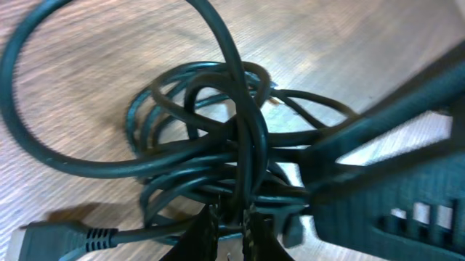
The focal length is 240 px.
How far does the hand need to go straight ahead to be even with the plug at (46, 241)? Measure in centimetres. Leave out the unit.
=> 0.6
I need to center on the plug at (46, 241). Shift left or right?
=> left
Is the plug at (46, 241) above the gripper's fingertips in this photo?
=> no
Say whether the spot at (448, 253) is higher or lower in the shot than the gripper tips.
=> lower
